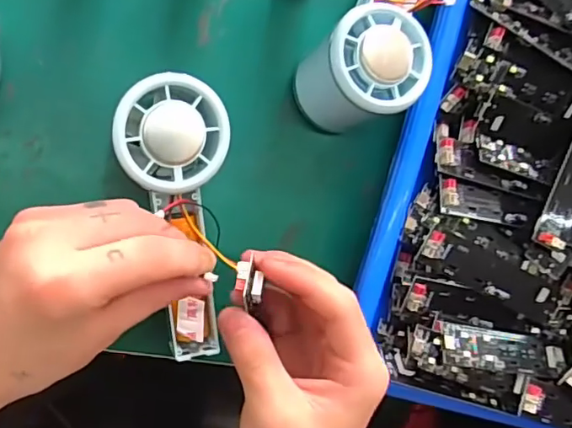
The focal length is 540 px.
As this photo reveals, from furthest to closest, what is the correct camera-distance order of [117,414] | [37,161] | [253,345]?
[117,414] → [37,161] → [253,345]

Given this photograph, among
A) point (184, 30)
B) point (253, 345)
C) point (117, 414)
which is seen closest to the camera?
point (253, 345)

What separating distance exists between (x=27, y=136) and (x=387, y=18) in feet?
0.68

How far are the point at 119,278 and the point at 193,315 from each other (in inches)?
3.59

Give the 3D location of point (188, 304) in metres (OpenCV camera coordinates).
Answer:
(-0.055, 0.050, 0.290)

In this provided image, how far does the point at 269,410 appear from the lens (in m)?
0.25

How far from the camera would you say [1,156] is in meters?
0.28

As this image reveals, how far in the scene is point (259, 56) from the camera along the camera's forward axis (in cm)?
33.3

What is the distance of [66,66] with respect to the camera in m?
0.29

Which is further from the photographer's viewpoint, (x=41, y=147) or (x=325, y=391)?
(x=41, y=147)

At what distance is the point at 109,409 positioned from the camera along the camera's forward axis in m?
0.36

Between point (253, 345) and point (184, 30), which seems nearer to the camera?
point (253, 345)

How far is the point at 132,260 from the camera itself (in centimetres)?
20.9

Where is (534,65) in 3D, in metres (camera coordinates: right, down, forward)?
(0.140, -0.085, 0.342)

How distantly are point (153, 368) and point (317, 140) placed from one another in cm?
20.3

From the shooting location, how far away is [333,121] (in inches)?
13.47

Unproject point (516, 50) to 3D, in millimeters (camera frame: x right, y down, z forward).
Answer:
(128, -93, 336)

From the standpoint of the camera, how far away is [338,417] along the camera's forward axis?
259mm

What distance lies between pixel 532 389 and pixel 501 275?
7.0 centimetres

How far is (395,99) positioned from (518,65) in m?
0.09

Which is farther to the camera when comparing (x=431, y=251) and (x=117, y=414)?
(x=117, y=414)

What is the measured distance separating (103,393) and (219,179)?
17.8 centimetres

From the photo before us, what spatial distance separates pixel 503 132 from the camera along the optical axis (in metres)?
0.34
